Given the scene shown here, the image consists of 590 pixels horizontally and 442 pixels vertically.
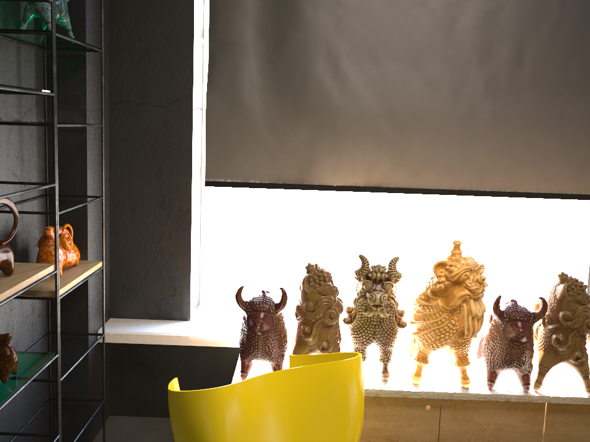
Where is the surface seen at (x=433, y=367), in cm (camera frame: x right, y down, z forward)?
(65, 69, 262)

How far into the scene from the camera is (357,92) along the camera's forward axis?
2788mm

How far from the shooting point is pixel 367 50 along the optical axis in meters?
2.76

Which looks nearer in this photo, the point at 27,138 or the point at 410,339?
the point at 27,138

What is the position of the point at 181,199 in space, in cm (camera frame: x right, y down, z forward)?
(-60, -11, 291)

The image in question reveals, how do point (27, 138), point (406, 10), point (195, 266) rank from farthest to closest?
point (195, 266) → point (406, 10) → point (27, 138)

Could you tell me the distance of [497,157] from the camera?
2.85 metres

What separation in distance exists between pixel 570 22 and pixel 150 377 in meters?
2.91

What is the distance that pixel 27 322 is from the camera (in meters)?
2.48

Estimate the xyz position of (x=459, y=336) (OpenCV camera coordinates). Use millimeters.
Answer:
(686, 480, 2325)

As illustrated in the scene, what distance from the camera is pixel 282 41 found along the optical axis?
275 centimetres

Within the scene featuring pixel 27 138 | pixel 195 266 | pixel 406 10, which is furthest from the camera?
pixel 195 266

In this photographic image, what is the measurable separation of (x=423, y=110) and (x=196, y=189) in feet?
4.23

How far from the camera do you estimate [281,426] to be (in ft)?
5.68

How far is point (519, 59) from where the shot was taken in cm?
277

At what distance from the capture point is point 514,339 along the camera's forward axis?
90.2 inches

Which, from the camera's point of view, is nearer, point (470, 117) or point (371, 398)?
point (371, 398)

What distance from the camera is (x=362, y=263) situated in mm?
2310

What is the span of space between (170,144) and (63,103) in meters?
0.56

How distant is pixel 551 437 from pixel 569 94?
5.45ft

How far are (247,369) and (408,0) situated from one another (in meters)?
1.95

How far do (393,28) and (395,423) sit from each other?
6.19 feet
